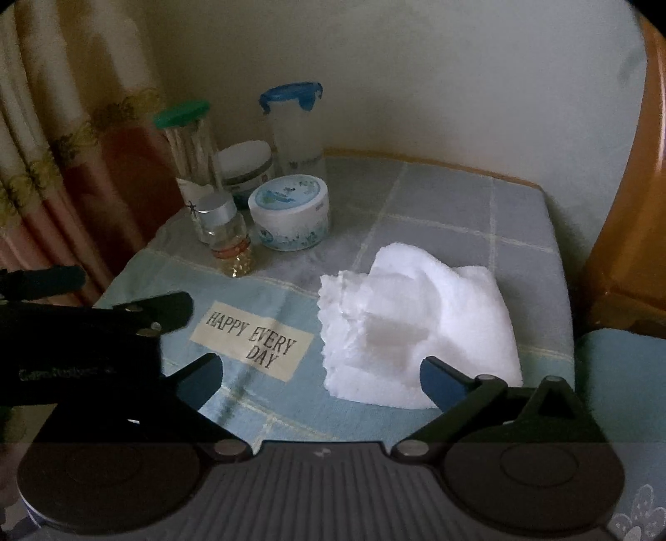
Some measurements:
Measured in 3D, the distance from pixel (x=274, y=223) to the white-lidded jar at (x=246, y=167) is 132 mm.
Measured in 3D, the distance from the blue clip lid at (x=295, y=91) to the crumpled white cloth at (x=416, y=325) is 306 mm.
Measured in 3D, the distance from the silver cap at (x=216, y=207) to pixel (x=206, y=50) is 450 mm.
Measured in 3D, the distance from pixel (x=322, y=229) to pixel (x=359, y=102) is 276 mm.
